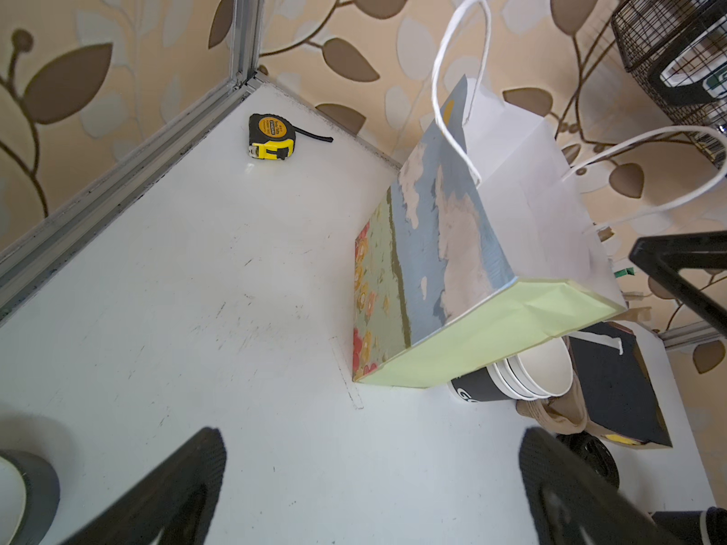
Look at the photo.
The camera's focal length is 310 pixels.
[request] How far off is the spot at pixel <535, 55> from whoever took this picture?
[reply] approximately 0.461 meters
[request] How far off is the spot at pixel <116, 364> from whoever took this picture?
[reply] approximately 0.297 meters
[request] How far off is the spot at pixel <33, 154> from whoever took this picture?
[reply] approximately 0.317 meters
